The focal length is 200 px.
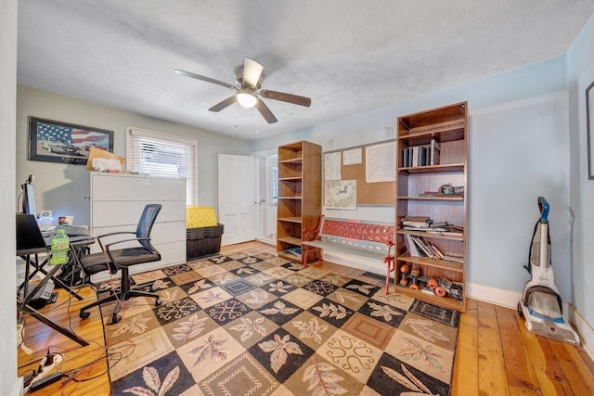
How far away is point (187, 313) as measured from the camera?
1.91 metres

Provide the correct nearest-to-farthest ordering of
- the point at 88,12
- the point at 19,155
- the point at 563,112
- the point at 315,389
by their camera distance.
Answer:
the point at 315,389
the point at 88,12
the point at 563,112
the point at 19,155

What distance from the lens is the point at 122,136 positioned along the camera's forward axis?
3.23 meters

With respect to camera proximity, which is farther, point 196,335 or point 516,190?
point 516,190

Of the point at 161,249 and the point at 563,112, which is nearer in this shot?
the point at 563,112

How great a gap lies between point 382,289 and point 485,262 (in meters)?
1.10

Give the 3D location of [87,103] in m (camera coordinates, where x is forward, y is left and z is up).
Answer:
(2.92, 3.00, 1.36)

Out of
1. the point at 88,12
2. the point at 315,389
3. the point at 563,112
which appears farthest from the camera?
the point at 563,112

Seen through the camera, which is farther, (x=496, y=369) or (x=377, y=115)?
(x=377, y=115)

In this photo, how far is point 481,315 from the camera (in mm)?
1914

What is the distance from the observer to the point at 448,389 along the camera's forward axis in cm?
118

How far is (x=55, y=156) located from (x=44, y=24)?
188 cm

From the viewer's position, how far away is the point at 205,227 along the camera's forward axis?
3.62 m

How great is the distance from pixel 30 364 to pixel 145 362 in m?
0.74

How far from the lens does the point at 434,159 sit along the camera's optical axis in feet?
7.21

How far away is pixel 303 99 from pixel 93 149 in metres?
2.89

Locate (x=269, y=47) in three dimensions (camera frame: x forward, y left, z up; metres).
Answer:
(1.78, 0.24, 1.31)

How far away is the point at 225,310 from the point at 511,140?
10.8 ft

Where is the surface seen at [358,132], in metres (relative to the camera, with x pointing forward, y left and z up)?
(3.17, -0.96, 1.02)

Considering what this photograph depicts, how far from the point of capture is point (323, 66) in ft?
6.72

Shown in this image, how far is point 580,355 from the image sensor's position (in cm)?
143

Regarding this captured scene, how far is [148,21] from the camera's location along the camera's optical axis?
5.05 ft

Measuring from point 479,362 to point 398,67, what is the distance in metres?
2.53
